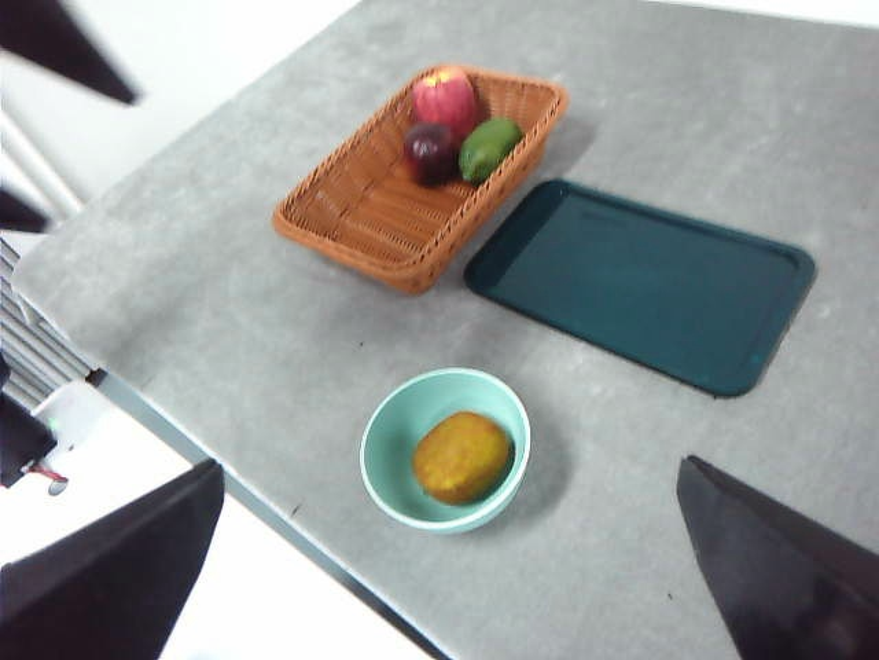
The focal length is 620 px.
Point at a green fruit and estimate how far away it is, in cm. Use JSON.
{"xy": [496, 136], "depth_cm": 61.1}
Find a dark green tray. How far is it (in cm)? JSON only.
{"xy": [694, 299], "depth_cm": 51.8}
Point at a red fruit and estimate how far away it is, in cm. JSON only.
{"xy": [444, 96], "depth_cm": 65.0}
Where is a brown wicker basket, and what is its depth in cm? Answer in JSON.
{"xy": [359, 209], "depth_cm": 66.8}
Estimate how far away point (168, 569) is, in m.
0.103
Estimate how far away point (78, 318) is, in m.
0.670
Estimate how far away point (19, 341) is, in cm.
142.3
